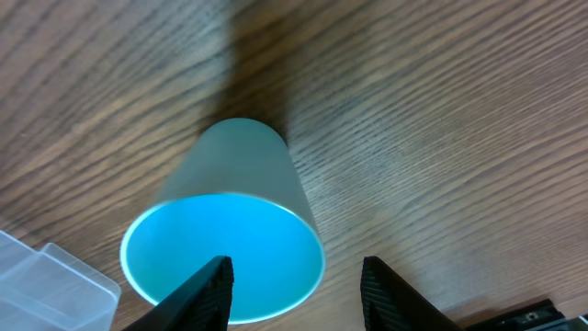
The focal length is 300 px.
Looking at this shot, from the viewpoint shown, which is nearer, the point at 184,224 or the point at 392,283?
the point at 392,283

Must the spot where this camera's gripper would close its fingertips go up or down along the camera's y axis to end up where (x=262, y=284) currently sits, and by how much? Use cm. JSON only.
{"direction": "down", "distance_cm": 2.3}

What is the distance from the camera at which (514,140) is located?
0.627 feet

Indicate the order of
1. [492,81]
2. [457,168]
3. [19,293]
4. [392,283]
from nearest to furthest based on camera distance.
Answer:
[392,283], [492,81], [457,168], [19,293]

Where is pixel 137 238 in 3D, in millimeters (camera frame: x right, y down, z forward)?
(-58, 28, 113)

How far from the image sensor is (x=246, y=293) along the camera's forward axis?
0.462ft

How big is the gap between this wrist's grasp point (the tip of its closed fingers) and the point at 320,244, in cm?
1.8

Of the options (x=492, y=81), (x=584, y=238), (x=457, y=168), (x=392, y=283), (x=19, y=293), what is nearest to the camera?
(x=392, y=283)

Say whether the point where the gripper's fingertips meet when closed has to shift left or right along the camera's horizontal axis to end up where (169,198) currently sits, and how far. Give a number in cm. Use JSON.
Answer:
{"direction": "left", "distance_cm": 4.0}

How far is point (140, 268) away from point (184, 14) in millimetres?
115

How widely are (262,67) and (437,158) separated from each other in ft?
0.416

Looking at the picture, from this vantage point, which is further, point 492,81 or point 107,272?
point 107,272

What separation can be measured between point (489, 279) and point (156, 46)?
0.322 meters

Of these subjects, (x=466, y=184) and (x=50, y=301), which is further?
(x=50, y=301)

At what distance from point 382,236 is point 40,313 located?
0.948 feet

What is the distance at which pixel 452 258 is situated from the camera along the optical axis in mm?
251

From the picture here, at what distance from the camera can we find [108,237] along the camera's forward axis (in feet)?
0.698

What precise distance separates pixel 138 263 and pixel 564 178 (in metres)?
0.274

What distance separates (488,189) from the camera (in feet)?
0.697

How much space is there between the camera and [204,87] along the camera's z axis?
161 mm

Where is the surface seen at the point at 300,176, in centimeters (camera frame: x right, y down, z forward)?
(0.6, 0.8, 19.6)

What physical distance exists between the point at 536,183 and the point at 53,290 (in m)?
0.369

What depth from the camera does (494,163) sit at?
0.200 m

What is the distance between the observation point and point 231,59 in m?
0.154

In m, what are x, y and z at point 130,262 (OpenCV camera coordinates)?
(-0.060, 0.037, 0.111)

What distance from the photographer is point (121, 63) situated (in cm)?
15.1

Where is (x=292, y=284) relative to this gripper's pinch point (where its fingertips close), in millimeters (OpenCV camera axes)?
(1, 18, 37)
